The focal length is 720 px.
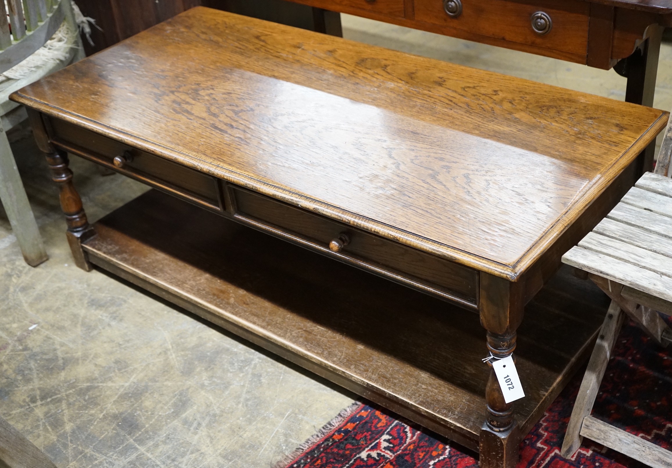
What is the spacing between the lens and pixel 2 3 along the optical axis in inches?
96.6

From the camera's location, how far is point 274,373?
7.30 ft

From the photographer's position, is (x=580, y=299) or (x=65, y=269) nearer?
(x=580, y=299)

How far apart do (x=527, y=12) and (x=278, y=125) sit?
33.5 inches

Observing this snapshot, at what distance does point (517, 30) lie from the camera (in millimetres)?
2225

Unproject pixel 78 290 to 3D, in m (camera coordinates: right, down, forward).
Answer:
(-0.96, 0.21, 2.67)

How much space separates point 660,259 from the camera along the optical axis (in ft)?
4.86

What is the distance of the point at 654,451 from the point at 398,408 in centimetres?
64

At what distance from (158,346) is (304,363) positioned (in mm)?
551

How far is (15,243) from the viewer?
9.68ft

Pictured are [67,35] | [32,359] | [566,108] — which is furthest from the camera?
[67,35]

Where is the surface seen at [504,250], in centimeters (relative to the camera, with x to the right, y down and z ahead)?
(35, 3, 147)

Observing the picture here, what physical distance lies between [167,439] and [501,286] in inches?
43.8

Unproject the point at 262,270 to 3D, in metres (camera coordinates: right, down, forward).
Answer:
(-0.25, 0.12, 2.42)

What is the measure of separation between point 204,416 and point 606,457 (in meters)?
1.12

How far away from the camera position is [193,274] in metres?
2.44

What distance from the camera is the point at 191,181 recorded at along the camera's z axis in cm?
206

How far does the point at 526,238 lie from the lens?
4.92ft

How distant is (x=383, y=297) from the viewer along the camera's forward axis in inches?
89.0

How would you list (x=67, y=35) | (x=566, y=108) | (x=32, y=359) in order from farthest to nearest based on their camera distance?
(x=67, y=35), (x=32, y=359), (x=566, y=108)

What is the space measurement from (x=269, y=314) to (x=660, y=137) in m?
1.89

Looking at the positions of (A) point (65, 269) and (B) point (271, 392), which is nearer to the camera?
(B) point (271, 392)
